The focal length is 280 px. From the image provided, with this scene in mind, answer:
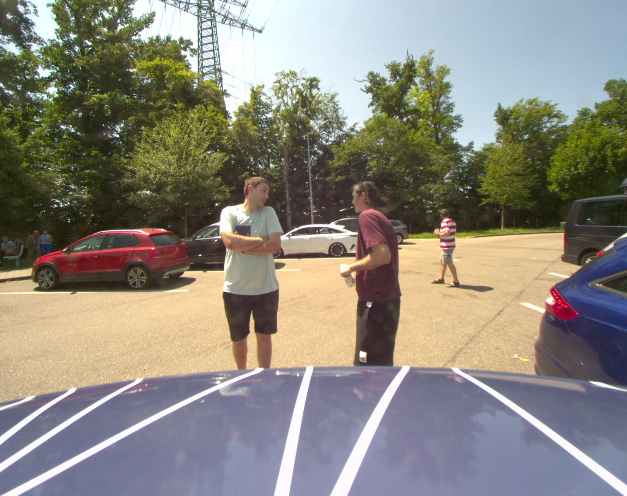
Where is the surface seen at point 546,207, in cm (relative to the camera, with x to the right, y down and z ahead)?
(2944, -513, 3593)

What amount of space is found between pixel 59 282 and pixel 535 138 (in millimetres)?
50080

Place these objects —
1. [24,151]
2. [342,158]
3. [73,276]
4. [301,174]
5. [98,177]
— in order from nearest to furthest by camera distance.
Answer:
[73,276], [24,151], [98,177], [342,158], [301,174]

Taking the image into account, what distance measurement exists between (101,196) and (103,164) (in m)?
2.38

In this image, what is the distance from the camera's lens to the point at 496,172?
85.6 feet

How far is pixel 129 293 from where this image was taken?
6843mm

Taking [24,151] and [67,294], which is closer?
[67,294]

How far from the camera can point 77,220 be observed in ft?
63.8

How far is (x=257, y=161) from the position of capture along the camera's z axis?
24.5 m

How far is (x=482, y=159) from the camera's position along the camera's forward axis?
34.7 m

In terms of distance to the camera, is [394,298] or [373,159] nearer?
[394,298]

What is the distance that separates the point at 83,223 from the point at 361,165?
23.0m

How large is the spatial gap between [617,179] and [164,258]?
108ft

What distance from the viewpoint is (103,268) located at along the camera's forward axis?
22.6ft

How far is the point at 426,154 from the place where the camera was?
100 feet

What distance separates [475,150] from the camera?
4204cm

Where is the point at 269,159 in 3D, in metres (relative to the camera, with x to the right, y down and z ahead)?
(-4.56, -9.14, 28.72)

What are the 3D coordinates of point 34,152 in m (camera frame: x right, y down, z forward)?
(-12.21, -4.19, 12.01)

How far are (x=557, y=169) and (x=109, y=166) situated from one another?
38.8 m

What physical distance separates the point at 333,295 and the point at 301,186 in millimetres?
26958

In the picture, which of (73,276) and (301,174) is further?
(301,174)

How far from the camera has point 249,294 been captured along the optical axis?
226cm

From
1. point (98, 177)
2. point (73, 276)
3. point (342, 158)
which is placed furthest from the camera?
point (342, 158)
